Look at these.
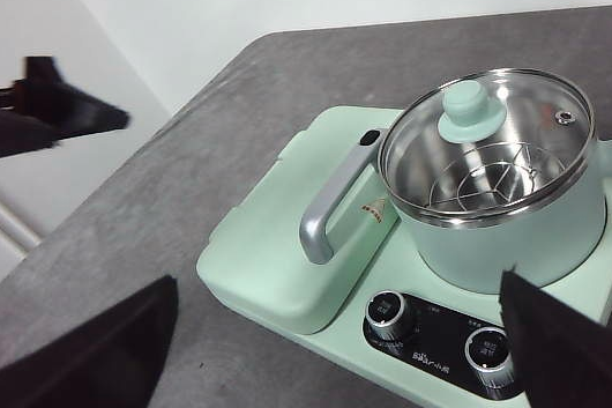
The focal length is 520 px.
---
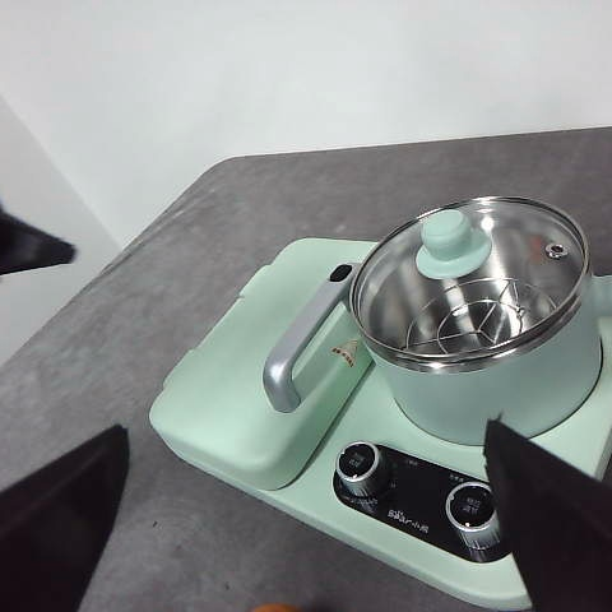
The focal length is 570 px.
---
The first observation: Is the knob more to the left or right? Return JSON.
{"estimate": "right"}
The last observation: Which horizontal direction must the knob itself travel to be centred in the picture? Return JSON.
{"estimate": "left"}
